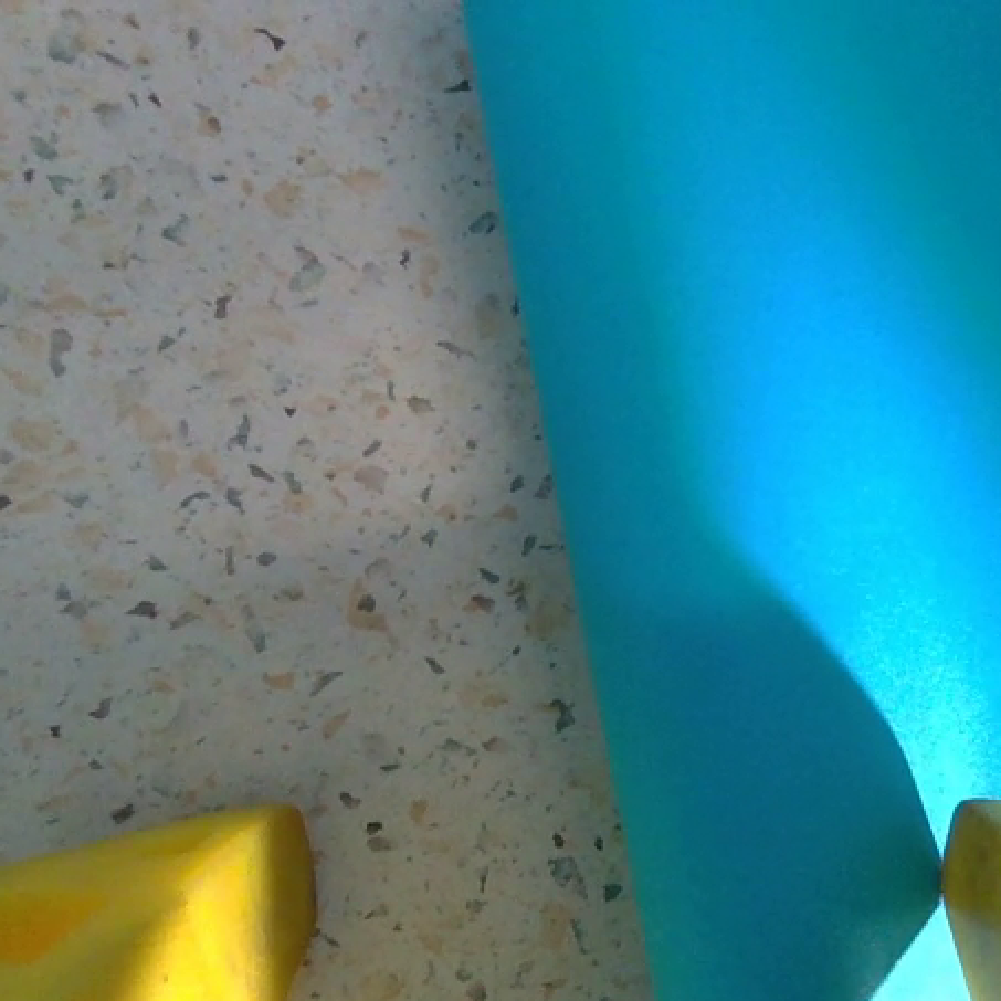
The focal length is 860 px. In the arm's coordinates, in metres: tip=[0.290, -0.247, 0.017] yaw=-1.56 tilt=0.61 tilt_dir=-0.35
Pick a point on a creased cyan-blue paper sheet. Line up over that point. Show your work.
Creased cyan-blue paper sheet: at (871, 462)
Spot straight below the gripper: (607, 829)
Gap right in the picture: about 0.029 m
Gap up in the picture: about 0.043 m
Picture right, in the arm's axes = (cos(yaw), sin(yaw)) = (cos(-1.56), sin(-1.56)) = (0.011, -1.000)
Picture up, in the arm's axes = (-sin(yaw), cos(yaw)) = (1.000, 0.011)
Move = gap right * picture right + gap up * picture up = 0.029 * (0.011, -1.000) + 0.043 * (1.000, 0.011) = (0.043, -0.029) m
New position = tip + move = (0.290, -0.247) + (0.043, -0.029) = (0.333, -0.276) m
Distance to move = sqrt(0.043^2 + (-0.029)^2) = 0.052 m
Lined up before moving (within 0.02 m)? 0.052 >= 0.02, so no
